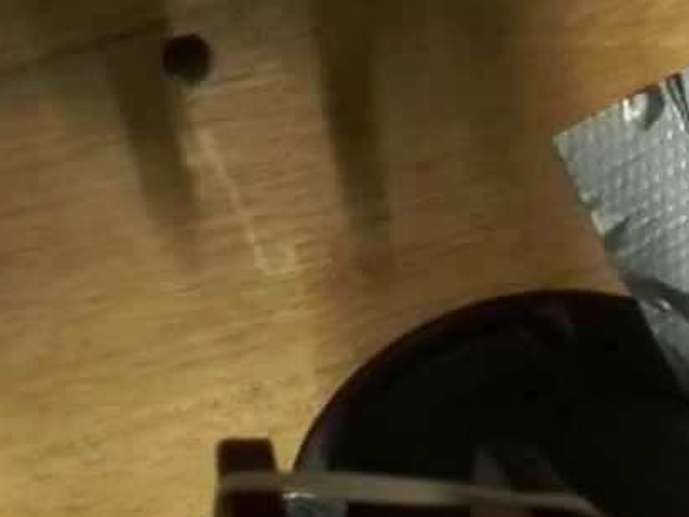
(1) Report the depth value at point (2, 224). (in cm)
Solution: approximately 23.7 cm
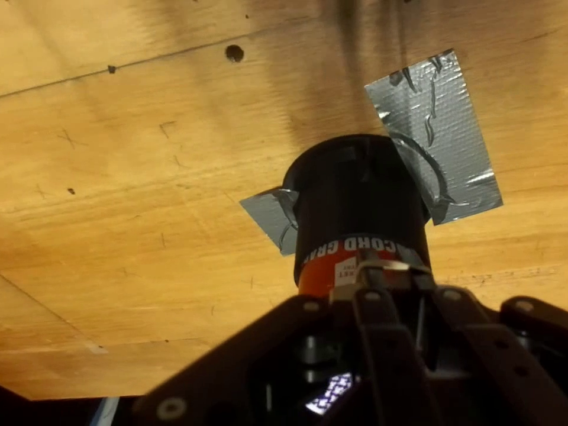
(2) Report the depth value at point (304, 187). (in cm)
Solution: approximately 28.6 cm
